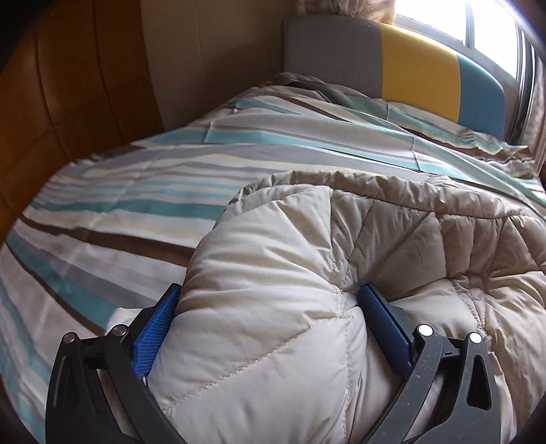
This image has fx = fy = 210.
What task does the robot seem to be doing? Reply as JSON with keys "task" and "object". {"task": "gripping or handling fabric on a bed", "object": "puffy beige quilted fabric"}
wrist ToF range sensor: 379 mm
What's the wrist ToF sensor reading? The wrist ToF range sensor reads 379 mm.
What distance is the spot at [392, 273] from the camera at? In cm, please. Number only. 10.3
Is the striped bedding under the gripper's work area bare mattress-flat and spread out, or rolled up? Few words spread out over the bed
Which is further into the scene, the point at [355, 143] or the cover at [137, 191]? point at [355, 143]
If I'm looking through this camera, how far away is the point at [201, 373]? In cm, please. Number only. 5.8
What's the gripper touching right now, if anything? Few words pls shiny beige quilted fabric
